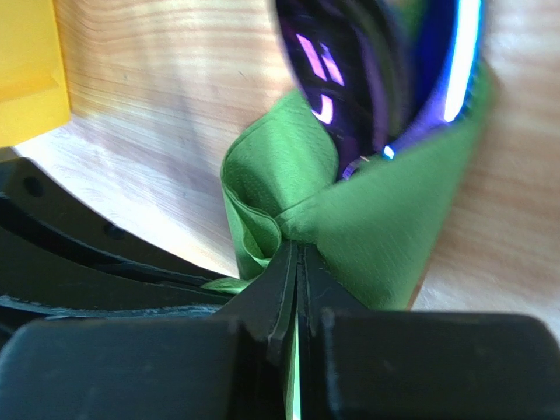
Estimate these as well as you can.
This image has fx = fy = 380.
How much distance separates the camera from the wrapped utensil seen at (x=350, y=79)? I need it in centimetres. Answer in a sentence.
Measured from the camera, the wrapped utensil seen at (x=350, y=79) is 9.5 centimeters away.
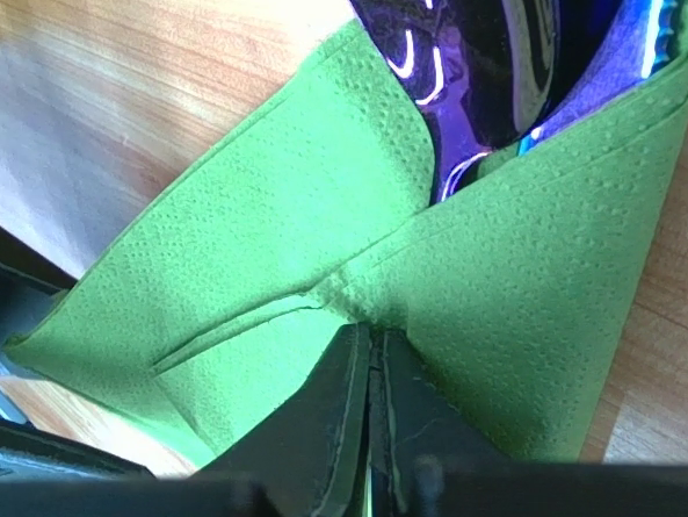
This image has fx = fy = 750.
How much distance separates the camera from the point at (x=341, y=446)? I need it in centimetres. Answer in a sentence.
Measured from the camera, the point at (x=341, y=446) is 8.8 centimeters away.
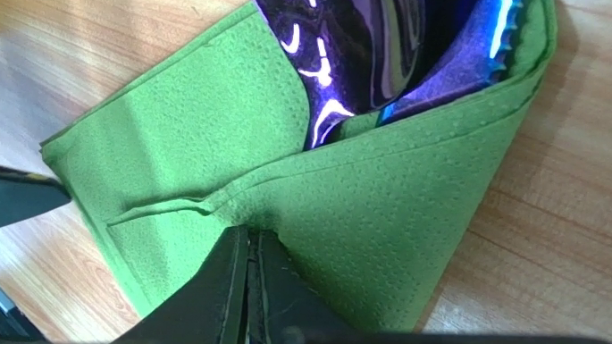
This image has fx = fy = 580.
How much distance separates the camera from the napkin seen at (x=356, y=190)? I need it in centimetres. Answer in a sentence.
Measured from the camera, the napkin seen at (x=356, y=190) is 11.2 centimeters away.
